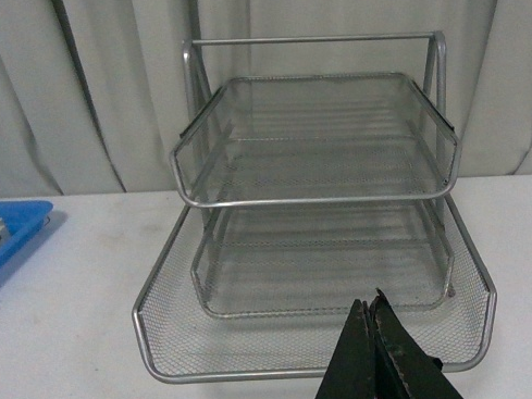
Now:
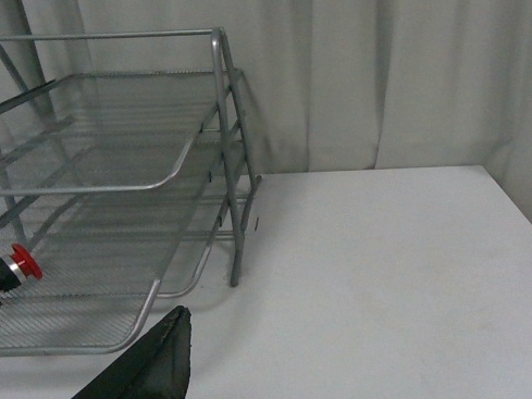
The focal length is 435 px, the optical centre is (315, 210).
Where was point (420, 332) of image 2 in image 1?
hidden
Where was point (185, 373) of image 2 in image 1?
on the gripper
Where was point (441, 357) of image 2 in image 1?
hidden
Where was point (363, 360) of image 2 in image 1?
hidden
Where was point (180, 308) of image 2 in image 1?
on the gripper
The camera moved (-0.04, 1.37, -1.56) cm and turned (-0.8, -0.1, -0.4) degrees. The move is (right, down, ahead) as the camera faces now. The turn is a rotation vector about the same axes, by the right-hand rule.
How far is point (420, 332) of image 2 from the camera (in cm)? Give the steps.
Same point in image 1: hidden, so can't triangulate
Estimated depth ≈ 44.0 cm
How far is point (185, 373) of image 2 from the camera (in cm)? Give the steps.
Same point in image 1: it moves with the camera, so can't triangulate
Estimated depth ≈ 9.6 cm
